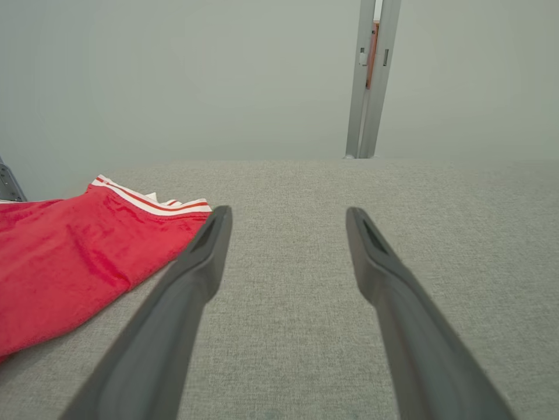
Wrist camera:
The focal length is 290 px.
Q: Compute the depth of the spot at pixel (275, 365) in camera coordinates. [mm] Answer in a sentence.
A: From the lens, the spot at pixel (275, 365) is about 192 millimeters away.
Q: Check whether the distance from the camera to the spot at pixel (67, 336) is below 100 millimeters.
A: nope
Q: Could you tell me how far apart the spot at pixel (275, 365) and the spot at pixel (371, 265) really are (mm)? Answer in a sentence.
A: The straight-line distance between the spot at pixel (275, 365) and the spot at pixel (371, 265) is 143 millimeters.
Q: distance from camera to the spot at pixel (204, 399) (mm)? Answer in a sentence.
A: The spot at pixel (204, 399) is at a depth of 178 millimeters.
